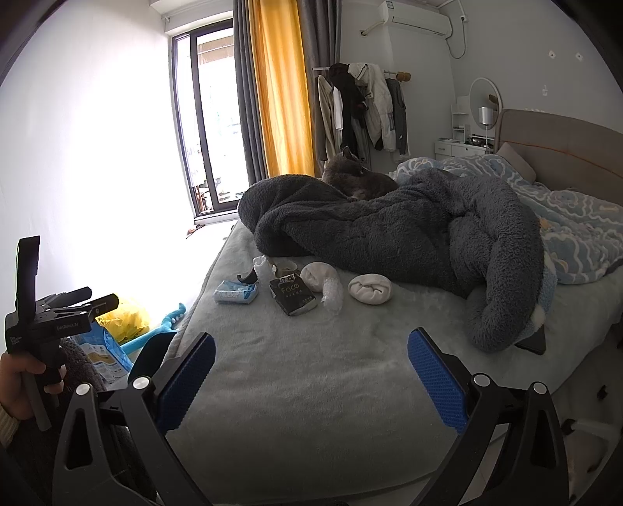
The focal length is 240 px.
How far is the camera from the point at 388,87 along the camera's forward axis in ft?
5.32

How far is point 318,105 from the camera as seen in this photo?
161.8cm

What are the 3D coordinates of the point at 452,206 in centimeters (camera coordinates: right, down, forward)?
(29.9, -11.8, 43.3)

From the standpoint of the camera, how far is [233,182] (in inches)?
95.45

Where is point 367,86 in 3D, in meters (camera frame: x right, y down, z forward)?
(0.492, -1.523, 1.615)

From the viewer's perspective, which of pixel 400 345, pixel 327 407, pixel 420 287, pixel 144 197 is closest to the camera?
pixel 327 407

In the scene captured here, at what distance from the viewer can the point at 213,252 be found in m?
1.70

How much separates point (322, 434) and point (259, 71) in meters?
2.33

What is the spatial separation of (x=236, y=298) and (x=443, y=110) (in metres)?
2.75

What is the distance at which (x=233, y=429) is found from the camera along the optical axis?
0.20 metres

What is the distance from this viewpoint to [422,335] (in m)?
0.10

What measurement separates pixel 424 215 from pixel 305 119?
6.005 ft

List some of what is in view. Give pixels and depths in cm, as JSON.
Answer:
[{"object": "blue tissue pack", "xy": [236, 292], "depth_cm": 40.3}, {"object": "grey fleece blanket", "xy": [389, 238], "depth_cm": 44.4}, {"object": "grey bed", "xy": [312, 389], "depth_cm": 24.7}, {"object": "cat", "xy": [356, 177], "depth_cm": 75.6}]

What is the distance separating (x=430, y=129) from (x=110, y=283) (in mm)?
3023

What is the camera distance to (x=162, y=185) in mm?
1721

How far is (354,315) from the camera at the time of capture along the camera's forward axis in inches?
14.17

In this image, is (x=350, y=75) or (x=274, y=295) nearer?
(x=274, y=295)

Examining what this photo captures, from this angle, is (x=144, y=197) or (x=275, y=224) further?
(x=144, y=197)
